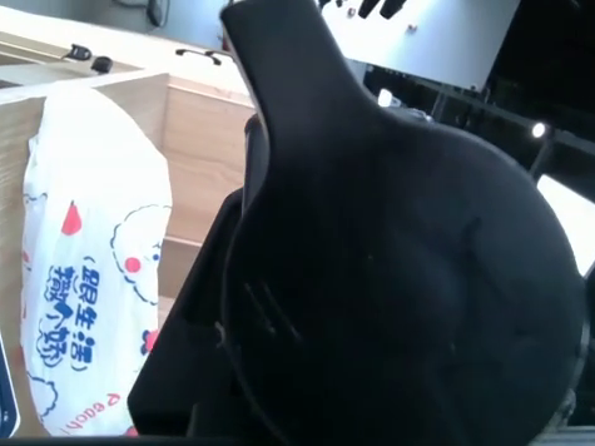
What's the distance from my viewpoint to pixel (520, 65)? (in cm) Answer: 367.0
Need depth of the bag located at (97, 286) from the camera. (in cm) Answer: 35.3
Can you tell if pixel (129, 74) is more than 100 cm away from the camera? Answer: No.
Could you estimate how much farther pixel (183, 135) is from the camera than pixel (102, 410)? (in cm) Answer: 37.4
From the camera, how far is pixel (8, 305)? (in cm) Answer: 36.2
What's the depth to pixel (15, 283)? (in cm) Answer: 36.7
